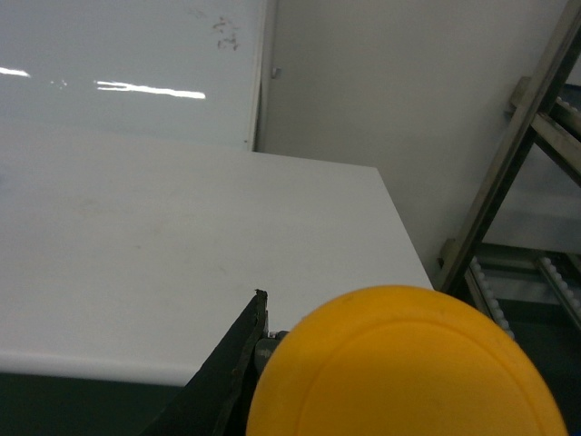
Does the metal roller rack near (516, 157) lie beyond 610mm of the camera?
Yes.

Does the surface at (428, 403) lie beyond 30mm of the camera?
Yes.

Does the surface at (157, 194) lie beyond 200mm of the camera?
Yes.

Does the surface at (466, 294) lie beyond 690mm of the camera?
Yes.

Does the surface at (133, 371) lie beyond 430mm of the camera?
No.

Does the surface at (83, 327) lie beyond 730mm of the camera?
No.

